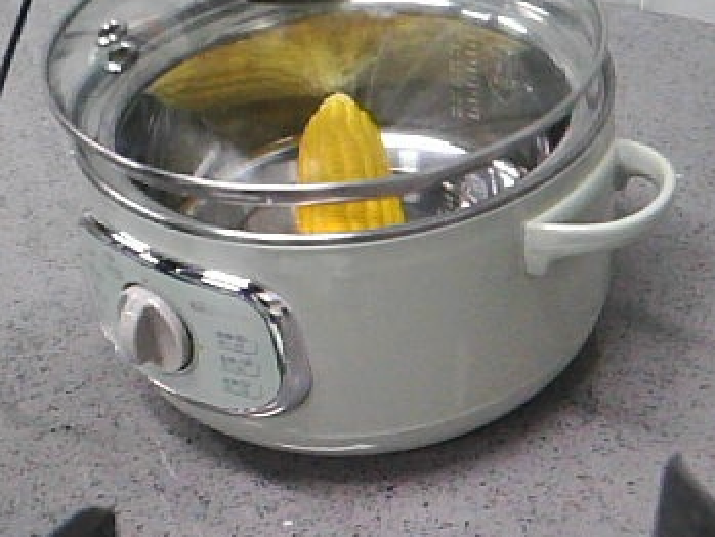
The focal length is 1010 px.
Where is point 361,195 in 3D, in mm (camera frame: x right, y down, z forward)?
(2, -27, 372)

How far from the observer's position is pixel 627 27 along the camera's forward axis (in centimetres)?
75.5

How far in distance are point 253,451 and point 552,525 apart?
0.455 ft

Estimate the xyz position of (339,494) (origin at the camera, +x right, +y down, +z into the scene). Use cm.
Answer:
(-0.8, 9.9, 43.7)

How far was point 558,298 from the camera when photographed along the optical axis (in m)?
0.412

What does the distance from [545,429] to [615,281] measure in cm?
11.4

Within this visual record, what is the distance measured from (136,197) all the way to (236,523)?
146 millimetres

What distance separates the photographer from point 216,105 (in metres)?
0.518

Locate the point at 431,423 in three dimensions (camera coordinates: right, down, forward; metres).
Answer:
(0.031, 0.064, 0.416)

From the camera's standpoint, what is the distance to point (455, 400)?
1.352 feet

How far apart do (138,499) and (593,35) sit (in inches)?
11.05

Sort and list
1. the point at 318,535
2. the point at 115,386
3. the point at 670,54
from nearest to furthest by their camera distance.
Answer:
the point at 318,535 < the point at 115,386 < the point at 670,54

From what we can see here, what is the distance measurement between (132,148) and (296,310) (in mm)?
133

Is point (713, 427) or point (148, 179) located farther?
point (713, 427)

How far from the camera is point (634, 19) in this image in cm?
76.6

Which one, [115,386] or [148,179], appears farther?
[115,386]

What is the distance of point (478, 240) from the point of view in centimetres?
36.9

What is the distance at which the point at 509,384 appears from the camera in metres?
0.420

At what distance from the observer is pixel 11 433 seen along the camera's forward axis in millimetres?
484

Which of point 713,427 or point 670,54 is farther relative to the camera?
point 670,54

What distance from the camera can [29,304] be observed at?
0.561m

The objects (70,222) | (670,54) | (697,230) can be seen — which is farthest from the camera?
(670,54)

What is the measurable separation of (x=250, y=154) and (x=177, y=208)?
13.6 cm
